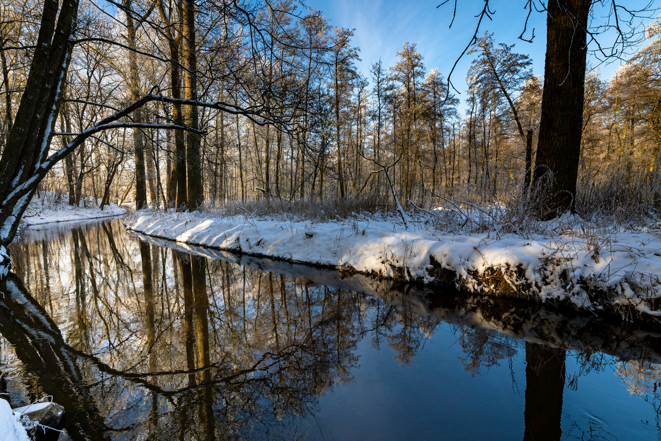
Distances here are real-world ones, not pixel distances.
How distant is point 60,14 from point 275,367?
6.39 metres

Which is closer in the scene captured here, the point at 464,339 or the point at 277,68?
the point at 464,339

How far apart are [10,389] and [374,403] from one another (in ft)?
8.71

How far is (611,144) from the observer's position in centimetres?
2262

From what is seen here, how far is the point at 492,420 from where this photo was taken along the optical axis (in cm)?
223

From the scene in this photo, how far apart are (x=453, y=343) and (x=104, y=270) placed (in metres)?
6.34

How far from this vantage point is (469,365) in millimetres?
2981

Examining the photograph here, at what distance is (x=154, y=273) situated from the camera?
614 cm

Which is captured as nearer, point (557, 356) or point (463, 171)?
point (557, 356)

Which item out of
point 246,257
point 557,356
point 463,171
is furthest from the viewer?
point 463,171

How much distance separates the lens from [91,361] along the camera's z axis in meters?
2.82

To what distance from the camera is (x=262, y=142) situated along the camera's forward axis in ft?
81.3

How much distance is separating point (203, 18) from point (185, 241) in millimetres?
7262

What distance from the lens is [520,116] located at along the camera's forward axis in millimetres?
20561

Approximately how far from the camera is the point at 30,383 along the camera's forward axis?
242cm

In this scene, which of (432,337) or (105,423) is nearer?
(105,423)

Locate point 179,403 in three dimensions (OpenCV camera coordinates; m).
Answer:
(-1.05, 1.27, 2.25)

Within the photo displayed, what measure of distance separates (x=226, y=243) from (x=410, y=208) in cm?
512

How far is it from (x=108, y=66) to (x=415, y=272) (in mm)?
18342

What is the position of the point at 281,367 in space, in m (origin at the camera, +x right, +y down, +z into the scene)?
(-0.43, 1.27, 2.86)

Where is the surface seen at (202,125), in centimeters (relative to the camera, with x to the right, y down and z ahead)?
(-488, -358, 1285)

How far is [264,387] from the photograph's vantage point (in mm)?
2542

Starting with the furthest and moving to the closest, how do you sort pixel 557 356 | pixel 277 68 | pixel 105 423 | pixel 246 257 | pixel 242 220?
pixel 242 220 > pixel 246 257 > pixel 277 68 > pixel 557 356 > pixel 105 423
